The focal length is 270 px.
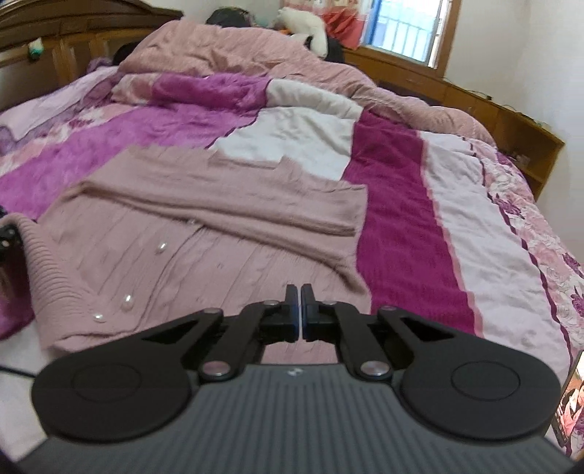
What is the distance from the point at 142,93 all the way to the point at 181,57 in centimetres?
21.3

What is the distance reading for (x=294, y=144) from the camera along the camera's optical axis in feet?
1.943

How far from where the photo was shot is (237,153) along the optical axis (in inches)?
20.48

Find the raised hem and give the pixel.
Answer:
(40,252)

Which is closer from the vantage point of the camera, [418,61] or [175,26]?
[175,26]

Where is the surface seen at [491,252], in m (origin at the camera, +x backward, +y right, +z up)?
(-0.367, 0.327, -0.045)

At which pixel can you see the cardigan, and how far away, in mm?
[203, 233], 314 mm

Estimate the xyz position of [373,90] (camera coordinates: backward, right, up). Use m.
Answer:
(-0.747, 0.240, 0.420)

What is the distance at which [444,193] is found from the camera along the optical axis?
0.500m

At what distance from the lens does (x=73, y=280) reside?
0.708ft

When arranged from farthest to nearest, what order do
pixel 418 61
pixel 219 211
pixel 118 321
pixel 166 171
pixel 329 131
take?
pixel 418 61, pixel 329 131, pixel 166 171, pixel 219 211, pixel 118 321

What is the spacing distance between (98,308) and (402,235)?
39.3cm

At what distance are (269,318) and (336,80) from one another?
1.235 meters

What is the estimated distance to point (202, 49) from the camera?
89.4 centimetres

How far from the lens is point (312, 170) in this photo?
51.3 centimetres

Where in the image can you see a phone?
[571,397]

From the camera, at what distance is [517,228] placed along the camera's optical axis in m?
0.449

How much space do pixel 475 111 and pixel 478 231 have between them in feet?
6.890

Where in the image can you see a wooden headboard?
(73, 32)

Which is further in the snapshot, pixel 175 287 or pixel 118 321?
pixel 175 287

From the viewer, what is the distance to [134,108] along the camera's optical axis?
72.0 cm
